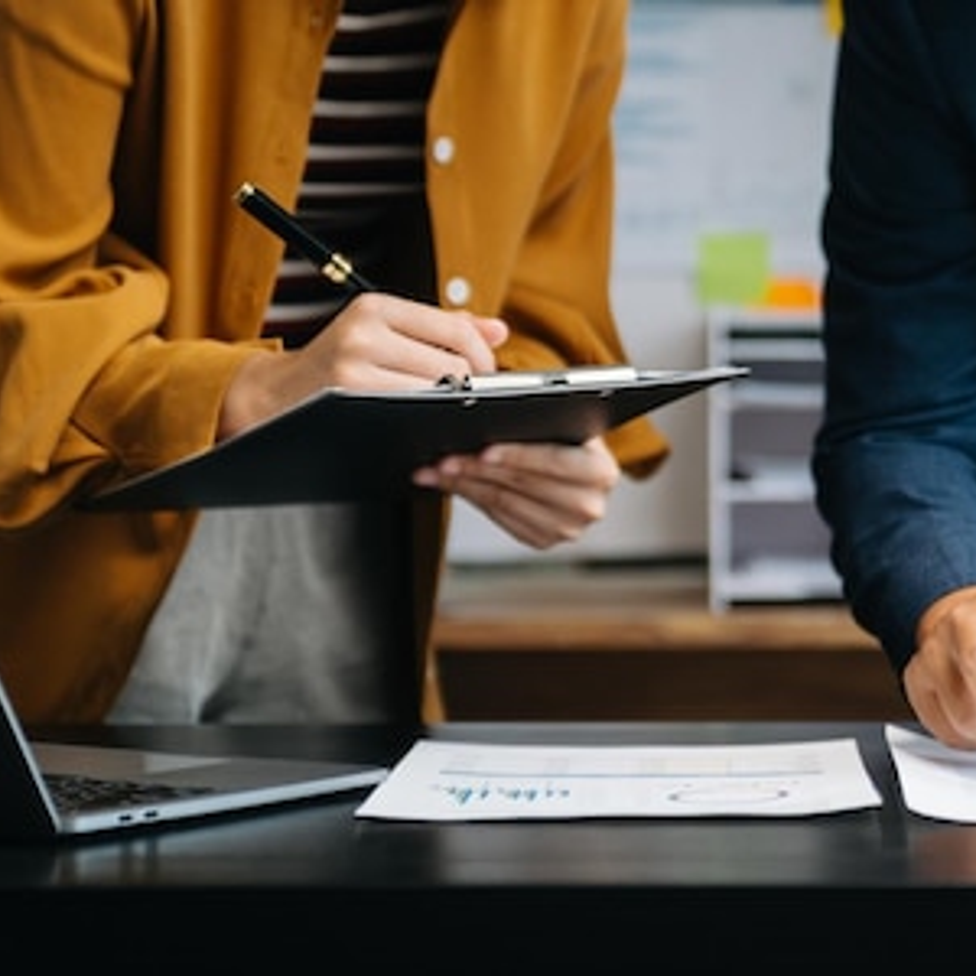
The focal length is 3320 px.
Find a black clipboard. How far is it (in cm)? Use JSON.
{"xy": [401, 437], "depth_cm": 163.1}
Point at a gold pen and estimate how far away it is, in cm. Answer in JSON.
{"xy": [300, 239], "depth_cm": 171.9}
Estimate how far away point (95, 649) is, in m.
1.86
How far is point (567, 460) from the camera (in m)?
1.80
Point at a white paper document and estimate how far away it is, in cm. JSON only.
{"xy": [619, 779], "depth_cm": 153.0}
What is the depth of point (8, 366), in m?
1.75
